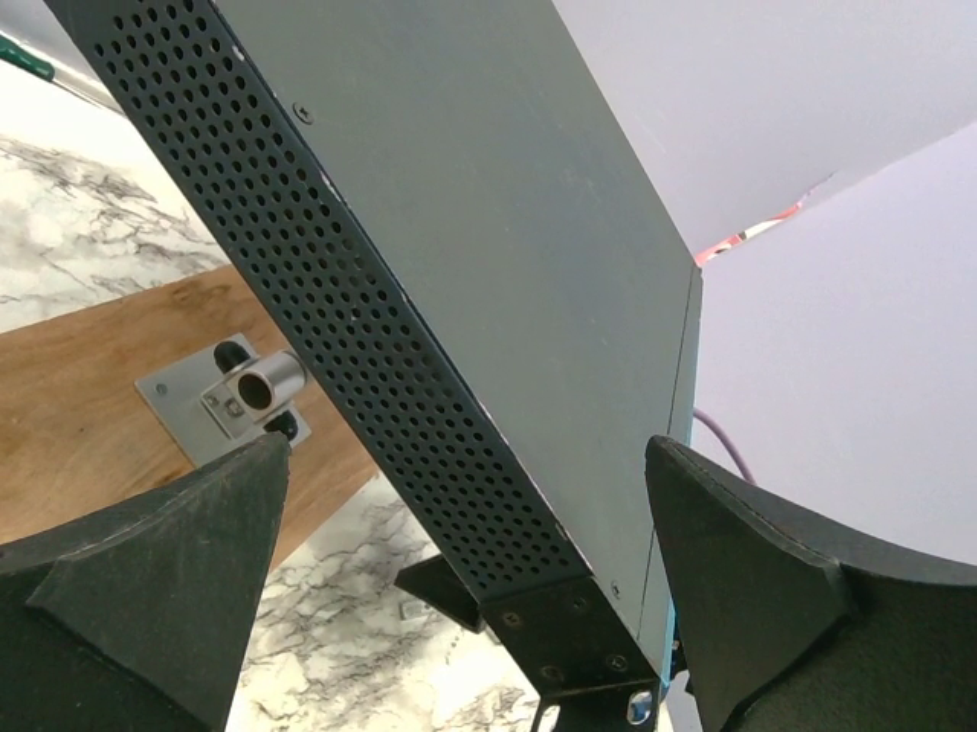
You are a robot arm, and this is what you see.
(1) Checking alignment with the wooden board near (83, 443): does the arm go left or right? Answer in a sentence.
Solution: With respect to the fingers, the wooden board near (83, 443) is located on the left.
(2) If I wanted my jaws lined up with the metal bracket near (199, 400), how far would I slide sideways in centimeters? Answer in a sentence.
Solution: The left-right offset of the metal bracket near (199, 400) with respect to the end effector is 20.7cm left.
